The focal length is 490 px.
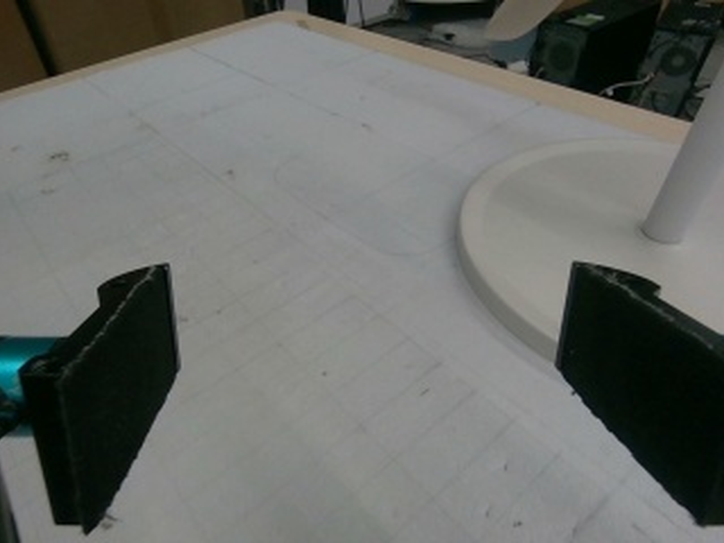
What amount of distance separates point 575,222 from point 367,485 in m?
0.184

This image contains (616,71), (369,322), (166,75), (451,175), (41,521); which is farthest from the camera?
(616,71)

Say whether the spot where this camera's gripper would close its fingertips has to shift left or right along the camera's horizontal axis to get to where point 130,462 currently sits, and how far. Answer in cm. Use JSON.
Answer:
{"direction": "left", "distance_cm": 3.6}

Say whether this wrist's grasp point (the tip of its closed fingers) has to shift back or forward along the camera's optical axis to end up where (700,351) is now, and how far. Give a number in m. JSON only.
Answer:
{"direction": "back", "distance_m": 0.040}

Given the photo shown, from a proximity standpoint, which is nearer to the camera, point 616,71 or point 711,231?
point 711,231

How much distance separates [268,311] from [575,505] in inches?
6.14

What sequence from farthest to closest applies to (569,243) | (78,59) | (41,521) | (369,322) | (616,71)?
(616,71), (78,59), (569,243), (369,322), (41,521)

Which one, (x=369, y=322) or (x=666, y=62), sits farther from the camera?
(x=666, y=62)

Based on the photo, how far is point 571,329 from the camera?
4.11 inches

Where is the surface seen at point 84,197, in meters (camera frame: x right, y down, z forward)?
(-0.200, -0.053, 0.337)

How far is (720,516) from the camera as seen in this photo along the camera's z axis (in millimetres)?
72

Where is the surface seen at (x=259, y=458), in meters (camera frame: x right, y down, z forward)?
(-0.041, 0.074, 0.193)

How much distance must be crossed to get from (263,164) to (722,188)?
0.949 feet

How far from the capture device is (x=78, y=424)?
0.063 metres

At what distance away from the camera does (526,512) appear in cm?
17.9

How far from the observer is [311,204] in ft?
1.058

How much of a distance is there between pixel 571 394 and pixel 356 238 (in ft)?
0.462

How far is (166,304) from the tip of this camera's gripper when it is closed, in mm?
41

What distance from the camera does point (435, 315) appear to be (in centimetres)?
24.8

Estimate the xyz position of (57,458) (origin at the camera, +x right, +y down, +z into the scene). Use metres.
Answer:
(-0.041, 0.025, 0.062)

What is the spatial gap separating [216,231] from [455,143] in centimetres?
19.0

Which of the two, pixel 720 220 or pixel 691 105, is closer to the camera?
pixel 720 220

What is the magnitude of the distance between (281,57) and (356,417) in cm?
44.8

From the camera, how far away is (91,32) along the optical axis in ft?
4.541

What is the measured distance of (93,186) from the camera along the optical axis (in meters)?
0.348

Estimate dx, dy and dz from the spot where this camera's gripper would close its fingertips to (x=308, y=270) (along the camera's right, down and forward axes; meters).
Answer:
(-0.028, -0.007, 0.162)

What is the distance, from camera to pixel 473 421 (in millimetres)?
205
